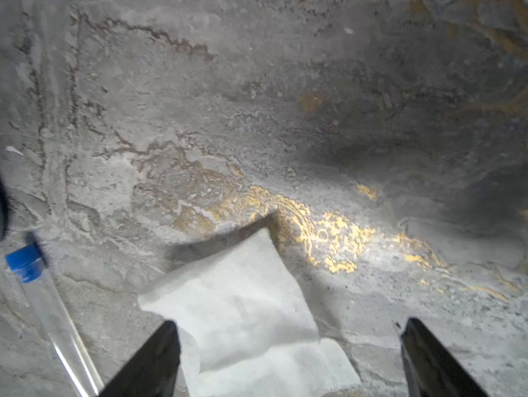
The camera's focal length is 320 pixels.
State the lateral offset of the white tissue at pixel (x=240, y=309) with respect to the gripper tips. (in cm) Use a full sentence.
To line the gripper up with the white tissue at pixel (x=240, y=309), it needs to move 2.6 cm left.
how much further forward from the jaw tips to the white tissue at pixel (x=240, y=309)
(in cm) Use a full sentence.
The forward distance from the fingertips along the gripper's pointing direction to the white tissue at pixel (x=240, y=309) is 4.4 cm.
